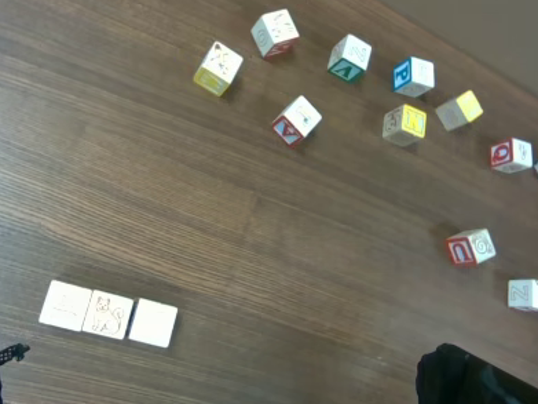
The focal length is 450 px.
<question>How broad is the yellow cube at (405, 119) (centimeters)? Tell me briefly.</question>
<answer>About 4.0 centimetres.</answer>
